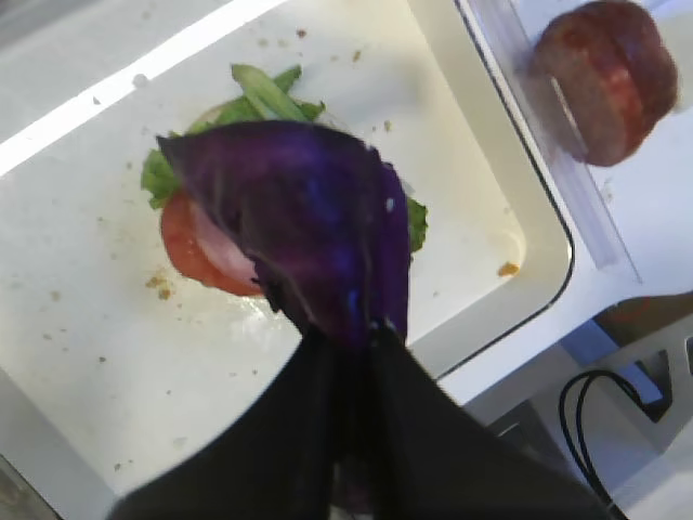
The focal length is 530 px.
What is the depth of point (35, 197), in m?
0.218
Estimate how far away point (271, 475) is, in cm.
6.1
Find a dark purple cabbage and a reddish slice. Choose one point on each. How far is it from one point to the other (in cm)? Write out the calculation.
Dark purple cabbage: pixel (309, 200), depth ≈ 10.5 cm
Reddish slice: pixel (188, 259), depth ≈ 20.7 cm
Difference across the image ≈ 5.6 cm
Depth difference = 20.7 − 10.5 = 10.2 cm
Straight-line distance = √(difference across the image² + depth difference²) = √(5.6² + 10.2²) = 11.6 cm
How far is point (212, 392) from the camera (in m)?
0.250
